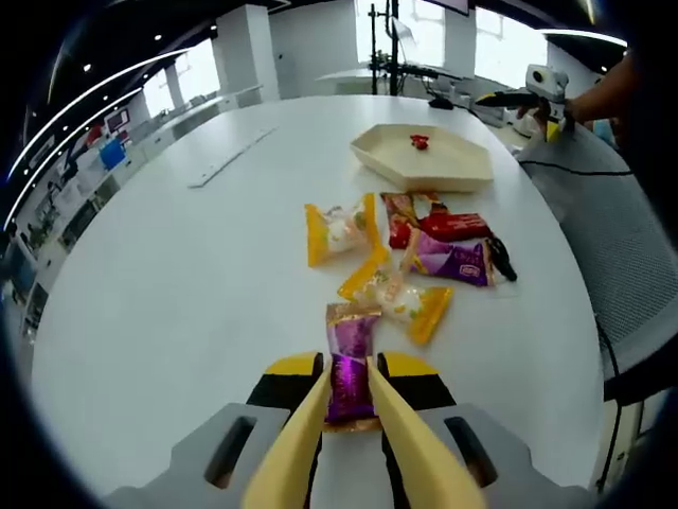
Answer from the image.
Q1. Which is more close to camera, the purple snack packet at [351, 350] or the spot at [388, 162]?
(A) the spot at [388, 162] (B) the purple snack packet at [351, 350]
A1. B

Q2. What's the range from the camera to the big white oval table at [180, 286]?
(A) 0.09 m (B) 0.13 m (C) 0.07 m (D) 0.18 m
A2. D

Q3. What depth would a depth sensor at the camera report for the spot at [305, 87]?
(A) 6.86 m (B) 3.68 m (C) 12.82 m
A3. B

